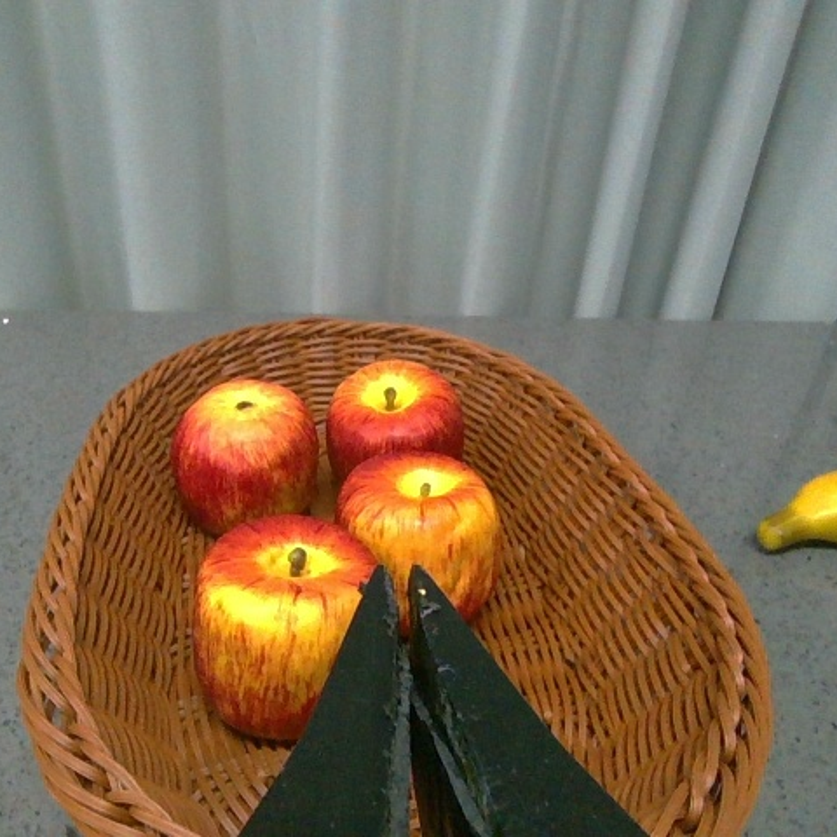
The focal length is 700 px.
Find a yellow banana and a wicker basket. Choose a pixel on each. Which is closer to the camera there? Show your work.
Yellow banana: pixel (836, 510), depth ≈ 34.7 cm
Wicker basket: pixel (614, 618), depth ≈ 26.6 cm
Depths: 26.6 < 34.7
Closer: wicker basket
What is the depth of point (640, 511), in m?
0.28
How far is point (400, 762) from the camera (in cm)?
7.0
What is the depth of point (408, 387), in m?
0.33
